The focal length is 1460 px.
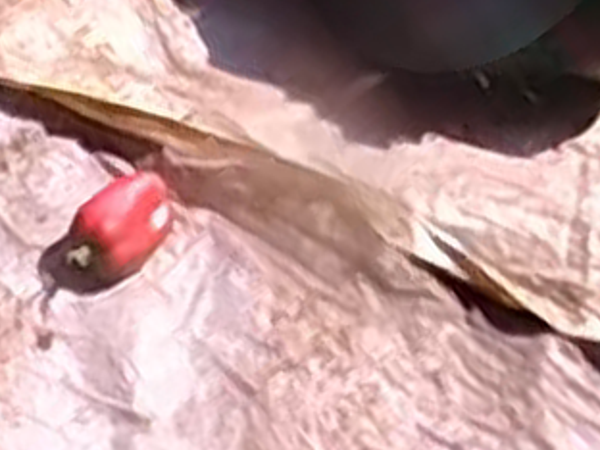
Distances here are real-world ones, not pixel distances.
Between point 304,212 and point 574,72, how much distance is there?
0.29 meters

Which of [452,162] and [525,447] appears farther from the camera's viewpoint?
[452,162]

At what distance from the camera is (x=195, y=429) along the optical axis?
47.11 inches

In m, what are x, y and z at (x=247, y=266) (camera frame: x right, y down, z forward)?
(-0.047, 0.037, 1.297)

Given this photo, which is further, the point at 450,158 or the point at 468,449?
the point at 450,158

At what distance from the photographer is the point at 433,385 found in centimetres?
124.5

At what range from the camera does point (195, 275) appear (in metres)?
1.28

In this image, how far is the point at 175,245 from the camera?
128.9 cm

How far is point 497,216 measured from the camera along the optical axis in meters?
1.31

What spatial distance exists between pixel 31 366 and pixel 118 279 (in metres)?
0.11

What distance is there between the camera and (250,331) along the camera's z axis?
1261mm

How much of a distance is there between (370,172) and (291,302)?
0.14 m

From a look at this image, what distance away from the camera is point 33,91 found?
1323 millimetres

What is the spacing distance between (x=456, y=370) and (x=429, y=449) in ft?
0.25

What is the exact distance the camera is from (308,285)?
1291 mm

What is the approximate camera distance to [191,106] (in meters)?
1.36

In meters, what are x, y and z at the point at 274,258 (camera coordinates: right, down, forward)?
(-0.023, 0.030, 1.302)

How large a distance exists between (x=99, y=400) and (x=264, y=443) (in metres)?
0.14

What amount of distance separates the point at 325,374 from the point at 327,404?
0.03m

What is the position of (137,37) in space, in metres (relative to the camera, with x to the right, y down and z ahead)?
(-0.157, -0.181, 1.395)

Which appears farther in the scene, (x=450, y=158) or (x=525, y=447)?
(x=450, y=158)
